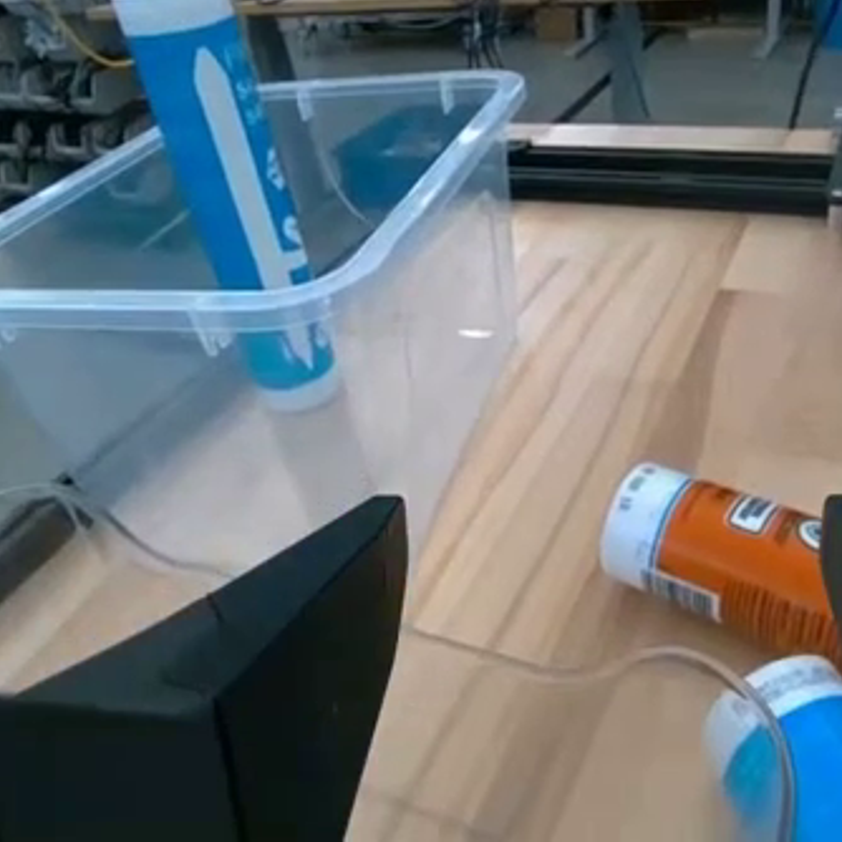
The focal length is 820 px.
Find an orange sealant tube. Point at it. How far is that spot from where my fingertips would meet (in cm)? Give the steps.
Where the fingertips would meet: at (621, 538), depth ~ 11.0 cm
Orange sealant tube: at (704, 543), depth ~ 28.9 cm
Forward = object depth - fingertip depth = 28.9 - 11.0 = 17.9 cm
Right of the fingertips ~ 4.6 cm
Down from the fingertips ~ 3.3 cm
Straight-line distance = sqrt(forward**2 + right**2 + down**2) = sqrt(17.9**2 + 4.6**2 + 3.3**2) = 18.8 cm
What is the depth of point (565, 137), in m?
0.76
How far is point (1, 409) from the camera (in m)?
2.07
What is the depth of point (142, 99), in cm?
269.7
